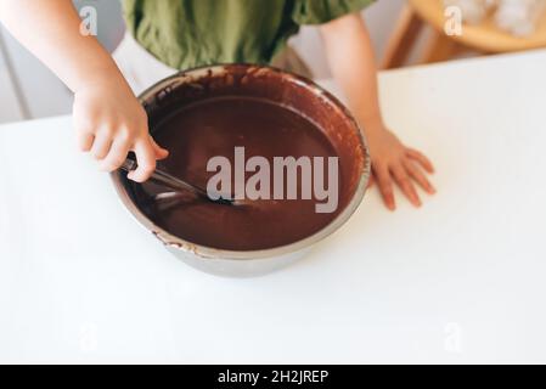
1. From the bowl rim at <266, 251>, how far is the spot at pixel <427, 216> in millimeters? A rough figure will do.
About 236 millimetres.
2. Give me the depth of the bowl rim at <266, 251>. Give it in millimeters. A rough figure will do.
Looks like 887 millimetres.
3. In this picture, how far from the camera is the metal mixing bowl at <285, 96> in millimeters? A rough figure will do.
Looks like 1034 millimetres.
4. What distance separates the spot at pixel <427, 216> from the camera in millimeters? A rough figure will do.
I'd say 1047 millimetres.
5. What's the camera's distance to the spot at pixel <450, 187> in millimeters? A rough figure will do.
That's 1071 millimetres.
